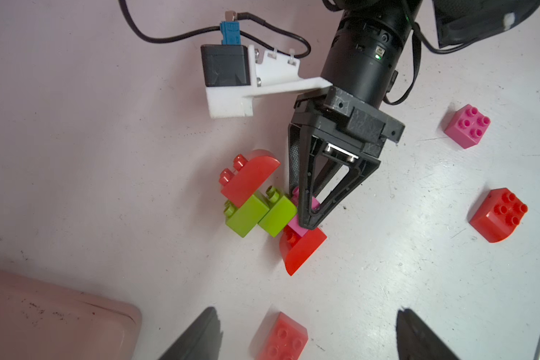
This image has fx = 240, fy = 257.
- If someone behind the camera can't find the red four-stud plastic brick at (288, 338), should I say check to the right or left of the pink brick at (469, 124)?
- left
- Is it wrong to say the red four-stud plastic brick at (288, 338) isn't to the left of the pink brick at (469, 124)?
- yes
